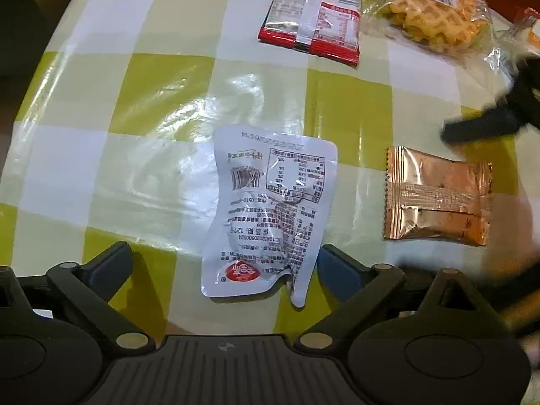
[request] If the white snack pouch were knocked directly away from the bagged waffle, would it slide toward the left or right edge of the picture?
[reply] left
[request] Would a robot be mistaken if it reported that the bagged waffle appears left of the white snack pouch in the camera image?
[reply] yes
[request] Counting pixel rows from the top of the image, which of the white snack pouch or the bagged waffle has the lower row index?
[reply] the bagged waffle
